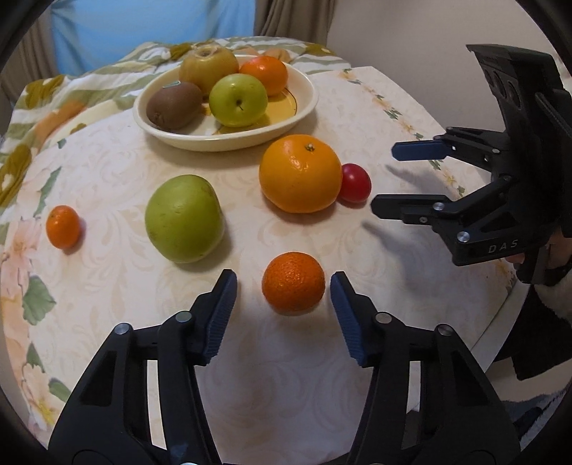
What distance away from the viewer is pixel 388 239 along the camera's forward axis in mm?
166

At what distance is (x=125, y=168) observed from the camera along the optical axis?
167 millimetres

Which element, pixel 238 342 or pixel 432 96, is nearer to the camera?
pixel 238 342

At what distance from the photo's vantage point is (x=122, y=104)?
0.457 m

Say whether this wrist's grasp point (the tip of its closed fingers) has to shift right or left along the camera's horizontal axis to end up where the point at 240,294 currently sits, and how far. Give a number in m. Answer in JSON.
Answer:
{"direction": "left", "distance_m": 0.028}

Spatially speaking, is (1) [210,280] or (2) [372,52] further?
(2) [372,52]

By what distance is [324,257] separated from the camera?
152mm

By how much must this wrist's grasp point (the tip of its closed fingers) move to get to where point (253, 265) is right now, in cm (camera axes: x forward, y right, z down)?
(1.2, -2.1, -0.4)

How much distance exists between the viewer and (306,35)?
1.065 meters

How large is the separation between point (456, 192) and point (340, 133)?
16.7cm

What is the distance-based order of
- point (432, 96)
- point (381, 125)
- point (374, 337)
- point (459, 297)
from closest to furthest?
point (374, 337) → point (459, 297) → point (381, 125) → point (432, 96)

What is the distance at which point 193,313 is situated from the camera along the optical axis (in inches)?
3.04

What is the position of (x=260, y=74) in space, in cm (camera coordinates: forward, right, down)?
(20.4, -2.7, -15.9)

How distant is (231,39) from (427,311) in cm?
130.4

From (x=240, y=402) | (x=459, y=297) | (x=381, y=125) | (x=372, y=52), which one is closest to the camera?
(x=240, y=402)

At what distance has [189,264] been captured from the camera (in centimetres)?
13.6

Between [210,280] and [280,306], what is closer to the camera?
[280,306]

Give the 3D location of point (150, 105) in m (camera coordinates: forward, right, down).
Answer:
(0.159, -0.127, -0.107)

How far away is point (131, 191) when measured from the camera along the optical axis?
0.512 feet

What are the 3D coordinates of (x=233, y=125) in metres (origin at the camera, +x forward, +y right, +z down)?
(0.179, -0.045, -0.083)

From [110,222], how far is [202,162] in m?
0.097

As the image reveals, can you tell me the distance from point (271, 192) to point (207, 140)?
6.3cm

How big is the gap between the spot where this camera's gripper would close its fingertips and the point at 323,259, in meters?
0.034

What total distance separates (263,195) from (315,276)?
0.082 m

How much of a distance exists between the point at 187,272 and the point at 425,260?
0.189 metres

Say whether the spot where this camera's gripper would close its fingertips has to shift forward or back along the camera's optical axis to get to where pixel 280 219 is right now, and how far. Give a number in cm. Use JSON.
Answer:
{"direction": "forward", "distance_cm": 3.2}

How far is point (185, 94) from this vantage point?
166 millimetres
